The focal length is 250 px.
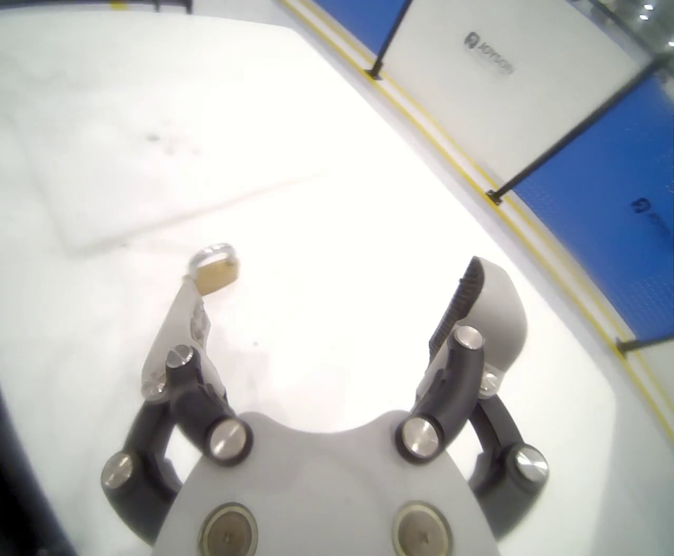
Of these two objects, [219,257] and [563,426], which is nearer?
[219,257]

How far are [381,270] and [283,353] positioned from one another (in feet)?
0.507

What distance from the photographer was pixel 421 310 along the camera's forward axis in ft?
1.005

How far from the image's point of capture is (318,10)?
2.293 meters

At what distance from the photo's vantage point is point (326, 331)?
0.248 metres

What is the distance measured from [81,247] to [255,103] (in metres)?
0.300

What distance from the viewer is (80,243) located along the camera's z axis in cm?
20.1

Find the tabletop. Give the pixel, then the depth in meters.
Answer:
[316, 158], 0.363 meters

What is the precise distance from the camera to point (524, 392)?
1.016 ft

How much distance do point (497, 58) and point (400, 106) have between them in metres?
0.697

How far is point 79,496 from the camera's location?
0.137 metres

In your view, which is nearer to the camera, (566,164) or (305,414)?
(305,414)

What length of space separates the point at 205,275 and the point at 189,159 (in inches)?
6.26

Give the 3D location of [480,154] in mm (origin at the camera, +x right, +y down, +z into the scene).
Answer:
(1144, -881, 1870)

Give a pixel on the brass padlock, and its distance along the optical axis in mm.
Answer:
[216, 270], 205 mm

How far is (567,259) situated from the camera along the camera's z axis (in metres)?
1.731

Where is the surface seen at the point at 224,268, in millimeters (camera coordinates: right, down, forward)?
(-88, 0, 210)

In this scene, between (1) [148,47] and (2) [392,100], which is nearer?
(1) [148,47]

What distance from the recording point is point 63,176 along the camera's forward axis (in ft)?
0.711
